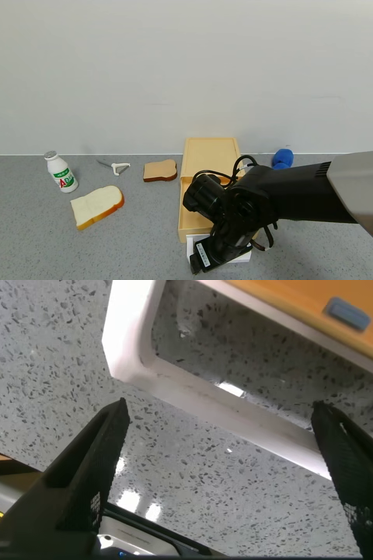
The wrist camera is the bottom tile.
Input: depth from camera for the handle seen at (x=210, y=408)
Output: Approximately 11.1 centimeters.
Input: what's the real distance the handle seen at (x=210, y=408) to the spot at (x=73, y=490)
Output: Approximately 6.2 centimeters.
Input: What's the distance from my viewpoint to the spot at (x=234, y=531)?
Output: Approximately 20.2 centimeters.
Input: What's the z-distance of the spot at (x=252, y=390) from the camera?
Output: Approximately 13.7 centimeters.
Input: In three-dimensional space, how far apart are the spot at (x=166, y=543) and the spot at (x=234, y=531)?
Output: Approximately 13.8 centimeters.
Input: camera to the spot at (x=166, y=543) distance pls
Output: Approximately 30.8 centimeters.
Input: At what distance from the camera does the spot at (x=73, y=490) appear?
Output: Approximately 7.8 centimeters.
